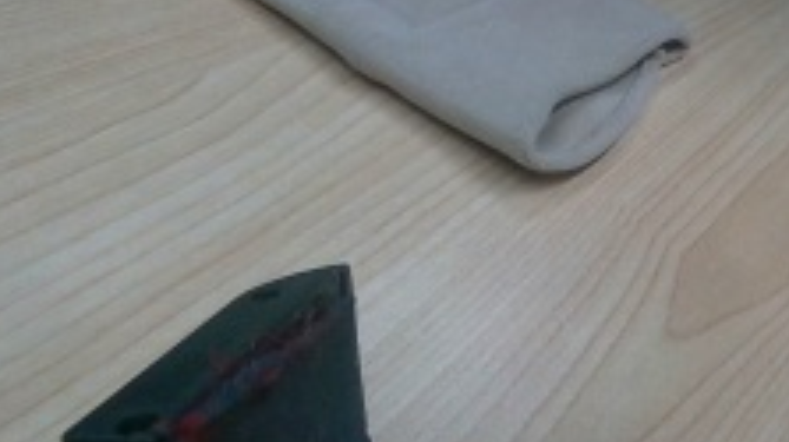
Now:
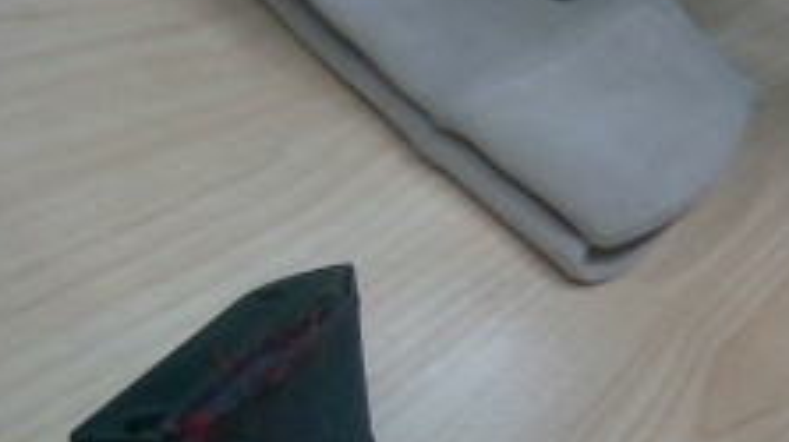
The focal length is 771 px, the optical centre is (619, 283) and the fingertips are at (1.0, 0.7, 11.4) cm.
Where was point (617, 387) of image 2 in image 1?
[577, 293]
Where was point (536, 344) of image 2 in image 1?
[486, 257]
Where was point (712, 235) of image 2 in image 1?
[672, 138]
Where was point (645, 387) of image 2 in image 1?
[608, 291]
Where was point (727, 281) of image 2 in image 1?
[689, 182]
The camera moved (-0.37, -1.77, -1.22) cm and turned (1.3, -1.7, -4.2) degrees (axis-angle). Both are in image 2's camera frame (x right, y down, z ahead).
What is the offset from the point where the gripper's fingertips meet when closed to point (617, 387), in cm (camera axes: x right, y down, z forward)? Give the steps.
In image 1: (577, 293)
Lens distortion: small
Corrected for the turn = (577, 293) rotated by (-1.3, 1.7, 4.2) degrees = (599, 308)
Parallax in y = 308 − 387 = -79 px
Pixels from centre = 308 − 283 = 25 px
Depth = (focal length × move down − pixels from centre × move ahead) ÷ parallax = (771 × (-1.77) − 25 × (-1.22)) ÷ (-79) = (-1364.67 − (-30.5)) ÷ (-79) = -1334.17 ÷ (-79) = 16.9 cm
Right of the camera = (x − centre x) × depth ÷ focal length = (617 − 619) × 16.9 ÷ 771 = 0.0 cm
Down from the camera = (y − centre y) × depth ÷ focal length = (387 − 283) × 16.9 ÷ 771 = 2.3 cm
Offset = (right, down, depth) − fingertips = (0.0, 2.3, 16.9) − (1.0, 0.7, 11.4) = (-1.0, 1.6, 5.5) cm
Between the fingers? no
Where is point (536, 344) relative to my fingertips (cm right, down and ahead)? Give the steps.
In image 1: (486, 257)
Lens distortion: small
Corrected for the turn = (486, 257) rotated by (-1.3, 1.7, 4.2) degrees = (511, 266)
Parallax in y = 266 − 344 = -78 px
Pixels from centre = 266 − 283 = -17 px
Depth = (focal length × move down − pixels from centre × move ahead) ÷ parallax = (771 × (-1.77) − (-17) × (-1.22)) ÷ (-78) = (-1364.67 − 20.74) ÷ (-78) = -1385.41 ÷ (-78) = 17.8 cm
Right of the camera = (x − centre x) × depth ÷ focal length = (536 − 619) × 17.8 ÷ 771 = -1.9 cm
Down from the camera = (y − centre y) × depth ÷ focal length = (344 − 283) × 17.8 ÷ 771 = 1.4 cm
Offset = (right, down, depth) − fingertips = (-1.9, 1.4, 17.8) − (1.0, 0.7, 11.4) = (-2.9, 0.7, 6.4) cm
Between the fingers? no
